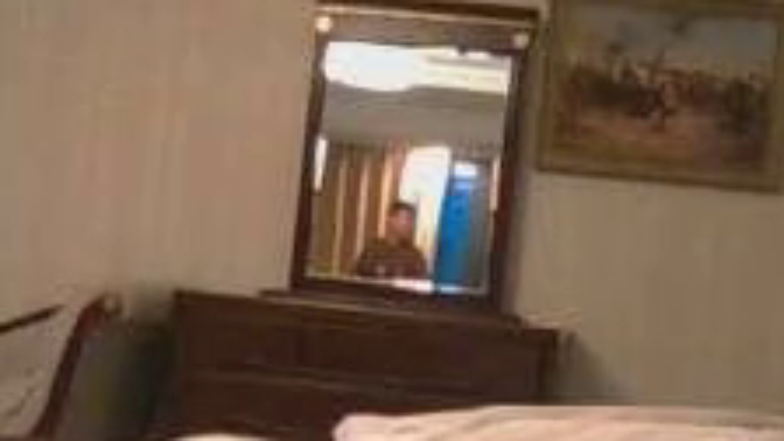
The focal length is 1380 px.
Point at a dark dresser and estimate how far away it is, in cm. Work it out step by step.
Pixel: (281, 369)
Edge pixels: (176, 361), (550, 387)
Apparent span = sqrt((550 - 176)^2 + (387 - 361)^2) = 375 px
Physical span: about 108.1 cm
Depth = focal length * physical span / apparent span = 1380 * 108.1 / 375 = 397.8 cm
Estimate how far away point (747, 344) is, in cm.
429.7
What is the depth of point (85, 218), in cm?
446.4
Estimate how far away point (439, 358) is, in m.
3.91
